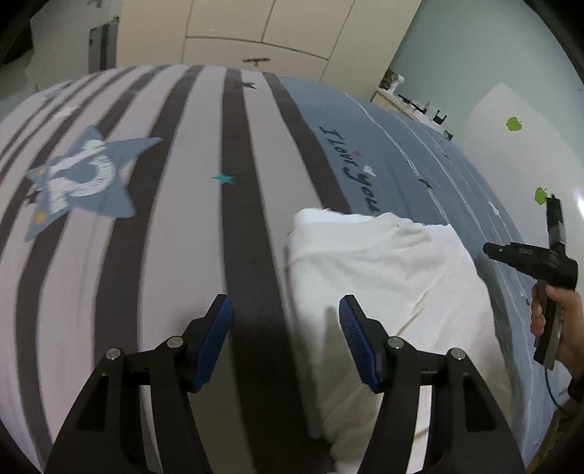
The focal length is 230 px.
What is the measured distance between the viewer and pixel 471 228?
0.352 m

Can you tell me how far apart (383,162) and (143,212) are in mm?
359

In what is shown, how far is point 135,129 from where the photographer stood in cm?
21.8

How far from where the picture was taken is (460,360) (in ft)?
0.190

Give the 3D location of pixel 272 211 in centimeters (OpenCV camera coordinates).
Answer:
(-1.2, -2.7, 20.5)

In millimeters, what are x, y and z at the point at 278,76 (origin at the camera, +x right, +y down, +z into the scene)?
(-20, -443, 487)

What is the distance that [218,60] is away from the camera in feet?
2.568

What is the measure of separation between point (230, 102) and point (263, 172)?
0.189 meters

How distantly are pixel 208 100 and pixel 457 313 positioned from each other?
0.453 metres

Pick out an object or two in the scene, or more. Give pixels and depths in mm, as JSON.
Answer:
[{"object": "white number", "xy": [106, 174], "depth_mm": 170}, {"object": "white garment", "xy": [387, 277], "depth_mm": 173}, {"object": "dark writing", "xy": [347, 172], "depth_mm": 286}, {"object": "wide bed cover", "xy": [175, 277], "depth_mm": 144}]

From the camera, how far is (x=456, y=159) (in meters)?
0.644

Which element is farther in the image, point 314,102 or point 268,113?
point 314,102

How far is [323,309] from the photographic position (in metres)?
0.147

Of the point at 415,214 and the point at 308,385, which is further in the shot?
the point at 415,214

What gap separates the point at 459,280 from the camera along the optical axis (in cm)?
20.3

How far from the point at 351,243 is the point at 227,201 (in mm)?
113

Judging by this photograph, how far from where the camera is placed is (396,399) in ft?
0.158

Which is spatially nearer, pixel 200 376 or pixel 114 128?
pixel 200 376
